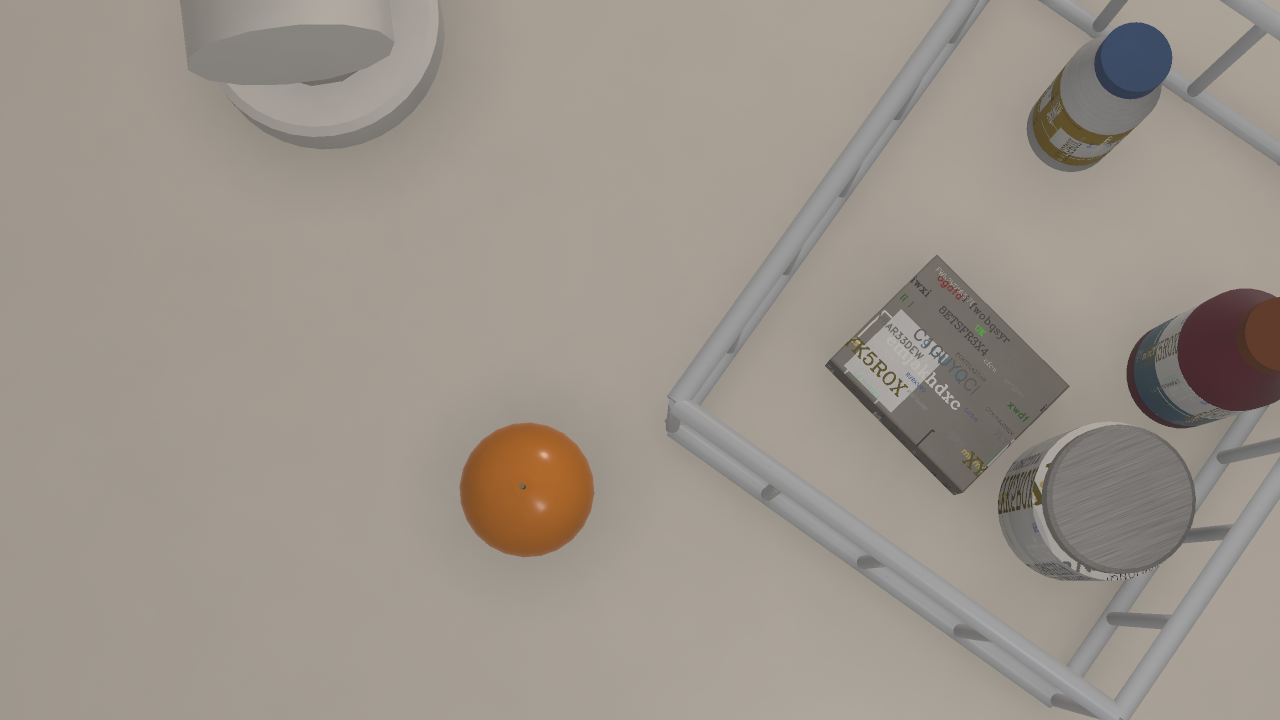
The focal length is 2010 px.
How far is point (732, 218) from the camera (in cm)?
97.5
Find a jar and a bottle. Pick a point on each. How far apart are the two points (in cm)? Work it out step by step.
Jar: pixel (1097, 503), depth ≈ 84.7 cm
Bottle: pixel (1099, 97), depth ≈ 86.8 cm
Offset across the image ≈ 17.4 cm
Depth offset = 86.8 - 84.7 = 2.1 cm
Total distance = √(offset across the image² + depth offset²) = √(17.4² + 2.1²) = 17.5 cm
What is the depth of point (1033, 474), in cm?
87.5
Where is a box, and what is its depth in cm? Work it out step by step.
Position in the image: (946, 376)
Edge pixels: (881, 310), (1012, 441)
Apparent size = √((1012 - 881)² + (441 - 310)²) = 185 px
Real size ≈ 8.6 cm
Distance from the camera = focal length × real size / apparent size = 2010 × 8.6 / 185 = 93.4 cm
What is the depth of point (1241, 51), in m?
0.889
